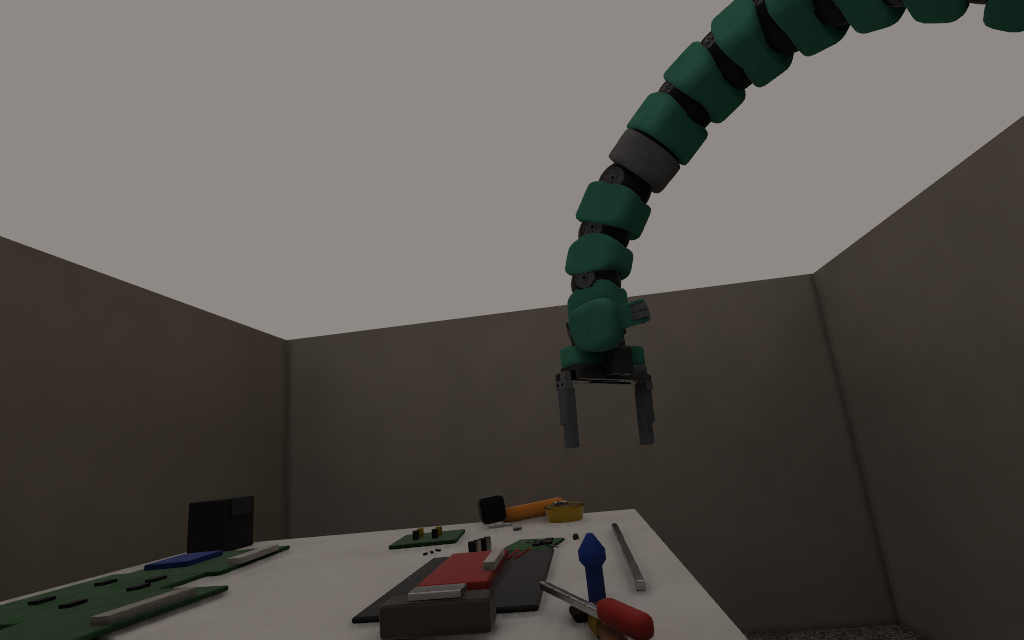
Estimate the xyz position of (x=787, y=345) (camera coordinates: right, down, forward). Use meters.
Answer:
(1.521, 0.141, 2.942)

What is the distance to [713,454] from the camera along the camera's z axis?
9.385 feet

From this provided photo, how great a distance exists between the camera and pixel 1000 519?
1.863 meters

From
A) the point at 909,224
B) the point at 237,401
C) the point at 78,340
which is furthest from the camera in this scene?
the point at 237,401

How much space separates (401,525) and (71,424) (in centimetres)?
165.2

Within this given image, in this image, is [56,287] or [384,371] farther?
[384,371]

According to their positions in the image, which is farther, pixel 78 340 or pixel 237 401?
pixel 237 401

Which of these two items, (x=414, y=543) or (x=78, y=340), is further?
(x=78, y=340)

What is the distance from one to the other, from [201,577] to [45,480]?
31.32 inches

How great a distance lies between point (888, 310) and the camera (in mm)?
2357

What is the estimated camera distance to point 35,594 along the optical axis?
4.617 feet

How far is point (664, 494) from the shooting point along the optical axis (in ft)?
9.334

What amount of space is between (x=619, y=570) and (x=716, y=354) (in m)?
2.185

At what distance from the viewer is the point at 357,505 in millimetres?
3036

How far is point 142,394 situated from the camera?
7.106 ft

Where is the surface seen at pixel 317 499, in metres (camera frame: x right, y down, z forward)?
(-1.121, 1.035, 3.072)

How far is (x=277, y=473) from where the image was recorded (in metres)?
3.048

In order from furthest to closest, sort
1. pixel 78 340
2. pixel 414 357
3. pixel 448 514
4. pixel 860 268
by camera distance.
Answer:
pixel 414 357
pixel 448 514
pixel 860 268
pixel 78 340

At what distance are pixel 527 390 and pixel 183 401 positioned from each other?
5.584 feet

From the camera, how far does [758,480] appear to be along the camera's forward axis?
280.3 cm

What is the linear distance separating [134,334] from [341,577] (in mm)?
1569

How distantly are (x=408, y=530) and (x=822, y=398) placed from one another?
7.406 ft

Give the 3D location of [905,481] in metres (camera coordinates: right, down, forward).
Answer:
(1.764, 0.724, 2.389)
